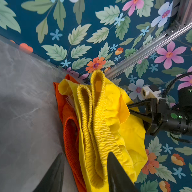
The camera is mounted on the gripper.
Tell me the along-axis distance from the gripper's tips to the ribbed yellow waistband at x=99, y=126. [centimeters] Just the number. 7.6
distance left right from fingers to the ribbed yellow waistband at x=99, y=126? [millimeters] 22 right
